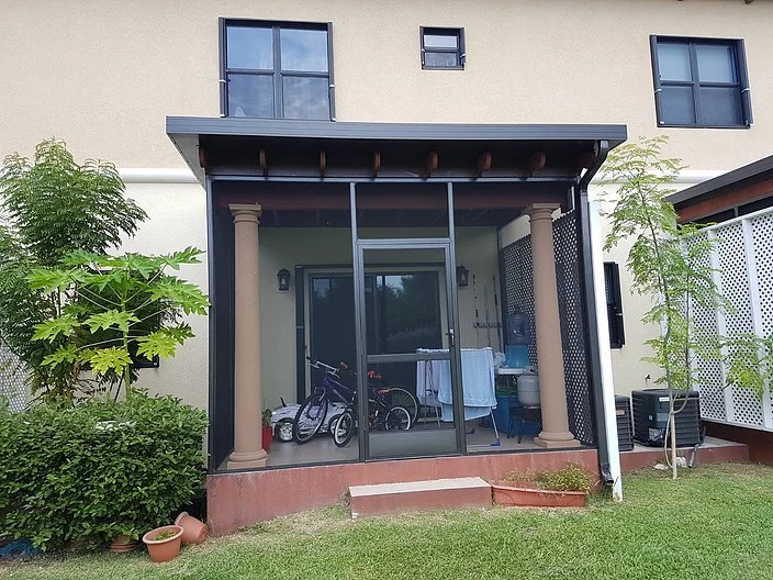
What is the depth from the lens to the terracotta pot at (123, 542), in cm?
374.4
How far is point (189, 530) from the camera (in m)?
3.855
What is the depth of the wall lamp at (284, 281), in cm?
674.6
